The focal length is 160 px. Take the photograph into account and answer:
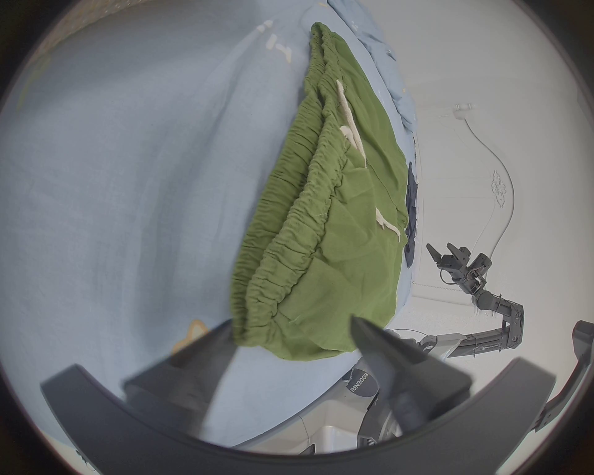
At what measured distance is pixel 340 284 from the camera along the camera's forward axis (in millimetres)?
110

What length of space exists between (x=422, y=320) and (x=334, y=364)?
0.74m

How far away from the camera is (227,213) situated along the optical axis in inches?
3.32

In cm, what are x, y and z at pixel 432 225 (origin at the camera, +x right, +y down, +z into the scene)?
(80.7, -7.3, 78.2)

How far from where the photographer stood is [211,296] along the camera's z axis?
7.9cm

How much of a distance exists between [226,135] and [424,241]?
108.5 centimetres

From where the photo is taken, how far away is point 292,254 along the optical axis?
93 mm

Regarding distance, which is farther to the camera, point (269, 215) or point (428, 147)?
point (428, 147)

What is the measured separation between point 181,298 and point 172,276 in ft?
0.04

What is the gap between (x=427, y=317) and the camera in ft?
2.04

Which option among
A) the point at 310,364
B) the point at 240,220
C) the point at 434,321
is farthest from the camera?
the point at 434,321

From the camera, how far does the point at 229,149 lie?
8.0 cm

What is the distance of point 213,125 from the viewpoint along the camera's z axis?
0.232ft

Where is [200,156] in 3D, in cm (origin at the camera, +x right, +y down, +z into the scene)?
(-5.0, -4.2, 6.9)

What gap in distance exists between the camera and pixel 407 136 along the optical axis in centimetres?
69.0

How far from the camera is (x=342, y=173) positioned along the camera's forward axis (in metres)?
0.11

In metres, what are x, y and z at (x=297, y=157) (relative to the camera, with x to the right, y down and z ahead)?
(0.001, -0.056, 0.105)

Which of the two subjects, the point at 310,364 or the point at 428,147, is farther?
the point at 428,147

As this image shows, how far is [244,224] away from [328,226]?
5.4 centimetres

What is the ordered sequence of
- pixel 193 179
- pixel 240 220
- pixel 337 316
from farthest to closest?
pixel 337 316
pixel 240 220
pixel 193 179

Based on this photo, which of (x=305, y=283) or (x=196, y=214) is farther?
(x=305, y=283)

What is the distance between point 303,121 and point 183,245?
117mm

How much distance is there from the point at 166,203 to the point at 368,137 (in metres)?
0.21
